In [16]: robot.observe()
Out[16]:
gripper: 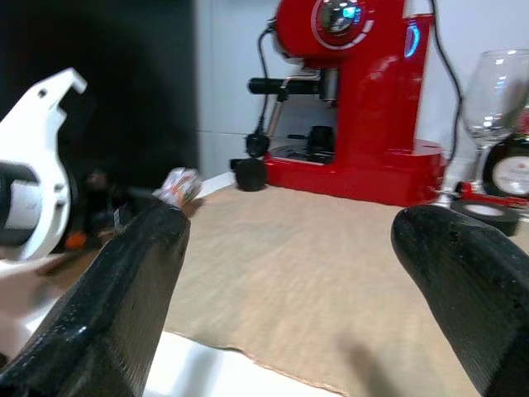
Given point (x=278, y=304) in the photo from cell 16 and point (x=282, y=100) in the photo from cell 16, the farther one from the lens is point (x=282, y=100) in the photo from cell 16.
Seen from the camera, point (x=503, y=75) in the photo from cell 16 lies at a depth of 43 cm.
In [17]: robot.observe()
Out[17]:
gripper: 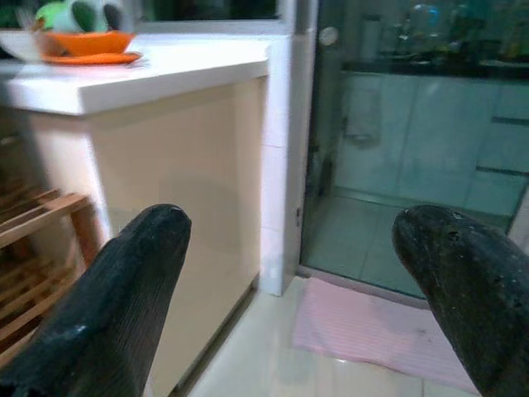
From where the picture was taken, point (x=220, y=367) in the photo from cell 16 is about 17 cm away.
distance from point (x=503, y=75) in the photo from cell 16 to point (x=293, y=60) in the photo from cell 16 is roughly 27 cm
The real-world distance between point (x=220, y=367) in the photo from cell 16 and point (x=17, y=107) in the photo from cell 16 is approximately 19 cm.
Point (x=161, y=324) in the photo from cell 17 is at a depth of 8 cm.
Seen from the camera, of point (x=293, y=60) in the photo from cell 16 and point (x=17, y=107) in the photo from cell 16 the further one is point (x=293, y=60) in the photo from cell 16.
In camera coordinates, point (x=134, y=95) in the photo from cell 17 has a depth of 49 cm.
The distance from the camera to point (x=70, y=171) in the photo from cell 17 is 47 cm.
